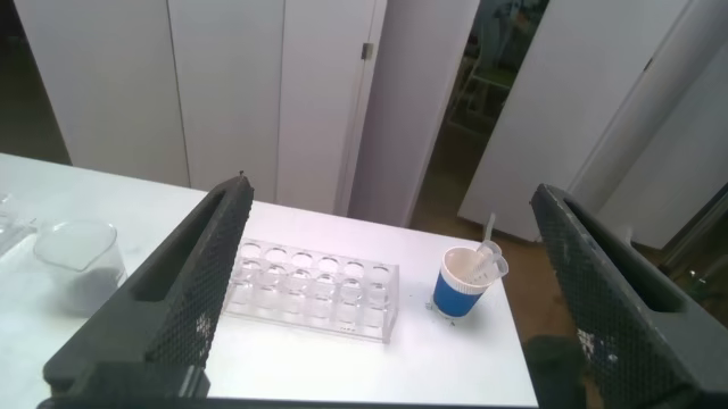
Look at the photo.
Operator: Estimate the camera's range to the surface at (621, 149).
Robot: 1.56 meters
Operator: Estimate the camera's range to the surface at (516, 132).
Robot: 1.53 meters
Operator: Estimate the camera's range to the surface at (505, 155).
Robot: 1.60 meters
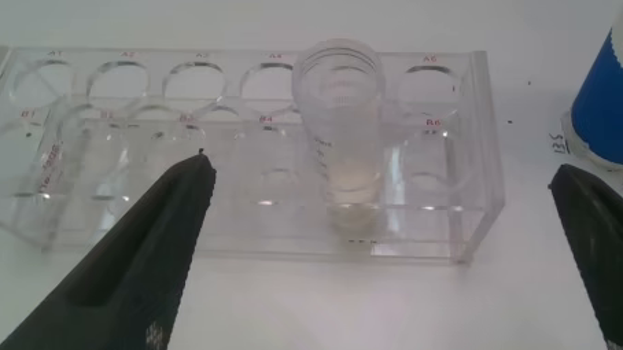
Operator: Estimate the camera's range to the surface at (378, 62).
Robot: 0.14 meters
Operator: Estimate the camera's range to the surface at (423, 246).
Robot: 0.24 meters
Operator: Estimate the camera's range to the surface at (48, 150).
Robot: 0.21 meters
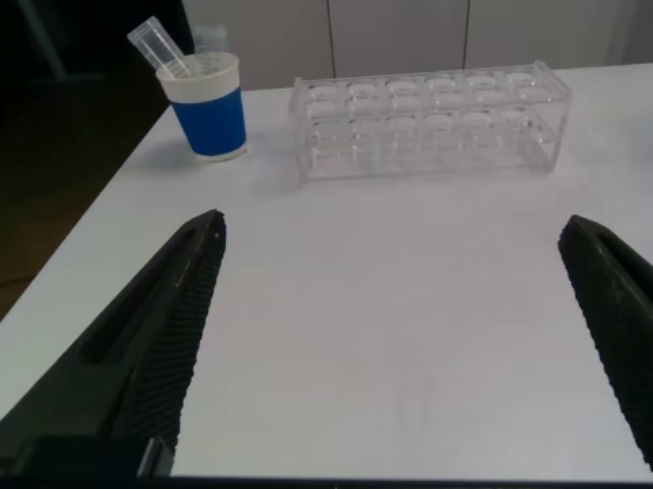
Operator: Estimate the camera's range to the surface at (21, 150).
Robot: 2.34 meters
Operator: Estimate the camera's range to the surface at (445, 125).
Robot: 0.38 meters
Operator: Estimate the camera's range to the surface at (584, 97).
Robot: 0.50 meters
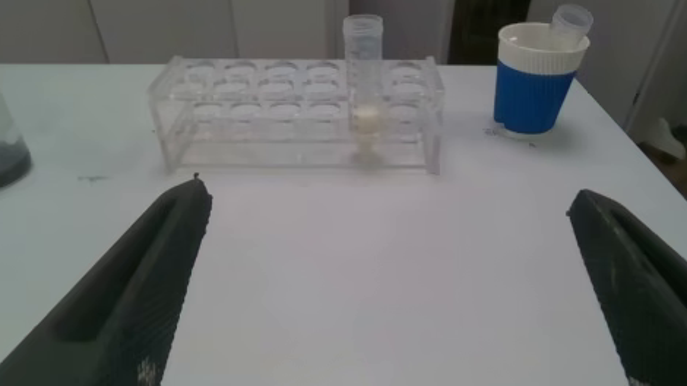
Operator: Estimate the camera's range to the surface at (139, 79).
Robot: 0.58 meters
Operator: Estimate the camera's range to the surface at (446, 173).
Robot: 0.41 meters
Operator: Estimate the camera's range to the surface at (92, 37).
Robot: 1.40 meters
